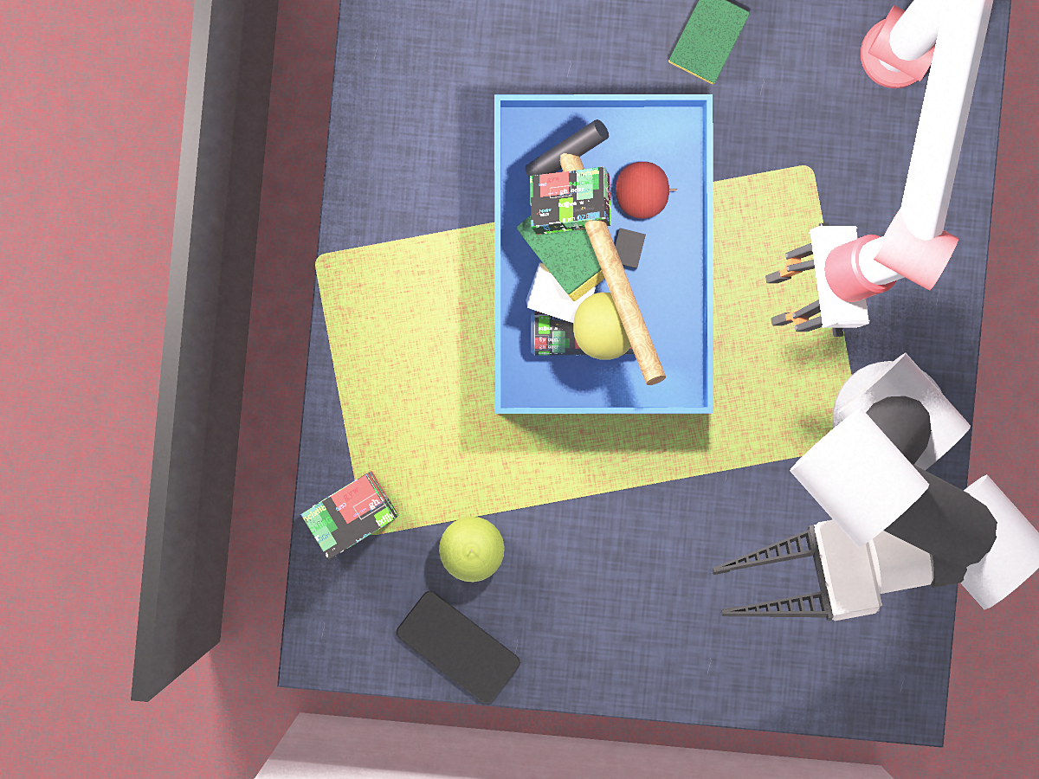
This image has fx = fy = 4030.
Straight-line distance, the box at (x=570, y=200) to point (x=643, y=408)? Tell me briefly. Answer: The distance separating the box at (x=570, y=200) and point (x=643, y=408) is roughly 0.26 m.
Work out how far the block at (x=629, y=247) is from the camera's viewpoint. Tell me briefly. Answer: From the lens, the block at (x=629, y=247) is about 4.89 m away.
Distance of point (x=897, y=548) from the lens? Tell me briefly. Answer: Looking through the camera, point (x=897, y=548) is about 4.62 m away.
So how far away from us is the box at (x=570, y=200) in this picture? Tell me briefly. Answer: Seen from the camera, the box at (x=570, y=200) lies at a depth of 4.79 m.
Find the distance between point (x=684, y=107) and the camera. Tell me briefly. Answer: Relative to the camera, point (x=684, y=107) sits at a depth of 4.92 m.
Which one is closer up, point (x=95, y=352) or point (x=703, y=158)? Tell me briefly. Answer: In the depth comparison of point (x=95, y=352) and point (x=703, y=158), the closer one is point (x=703, y=158).
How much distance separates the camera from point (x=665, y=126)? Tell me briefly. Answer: Measured from the camera, point (x=665, y=126) is 4.92 m away.
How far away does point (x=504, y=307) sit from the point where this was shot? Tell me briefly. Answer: The estimated depth of point (x=504, y=307) from the camera is 4.92 m.
